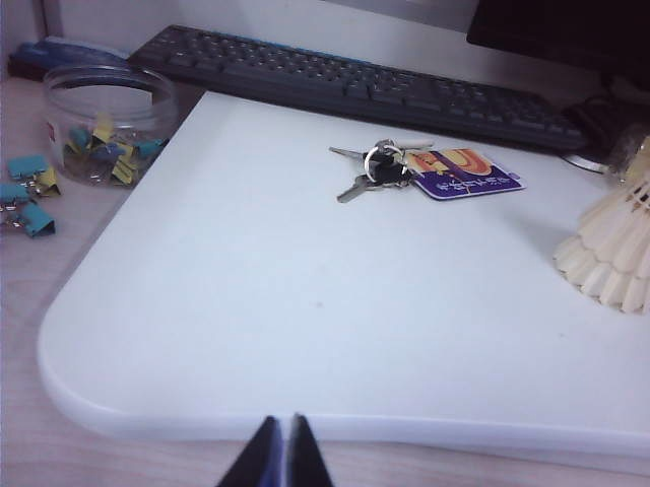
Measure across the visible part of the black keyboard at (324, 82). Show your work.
Physical size ≈ 46.2 cm
Endpoints: (141, 47), (595, 135)
Size in pixels = √((595 − 141)² + (135 − 47)²) = 462 px
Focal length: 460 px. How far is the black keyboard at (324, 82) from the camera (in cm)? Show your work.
Distance from the camera = focal length × physical size / size in pixels = 460 × 46.2 / 462 = 46.0 cm
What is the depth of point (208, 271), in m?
0.244
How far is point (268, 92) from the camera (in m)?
0.431
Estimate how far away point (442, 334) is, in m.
0.242
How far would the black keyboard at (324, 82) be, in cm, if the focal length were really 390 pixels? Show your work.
Distance from the camera = focal length × physical size / size in pixels = 390 × 46.2 / 462 = 39.0 cm
